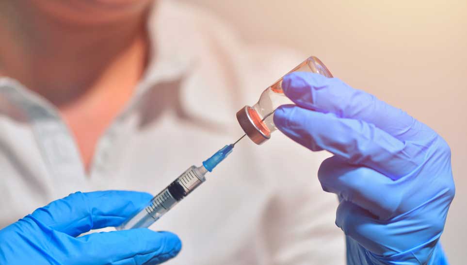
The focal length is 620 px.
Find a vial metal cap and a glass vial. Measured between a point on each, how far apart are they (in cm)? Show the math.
Vial metal cap: pixel (250, 126), depth ≈ 30.1 cm
Glass vial: pixel (270, 102), depth ≈ 32.2 cm
Gap across the image ≈ 1.7 cm
Depth gap = 32.2 - 30.1 = 2.1 cm
Total distance = √(gap across the image² + depth gap²) = √(1.7² + 2.1²) = 2.7 cm
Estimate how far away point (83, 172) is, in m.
0.412
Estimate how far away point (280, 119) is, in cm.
29.9
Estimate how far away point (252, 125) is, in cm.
30.0
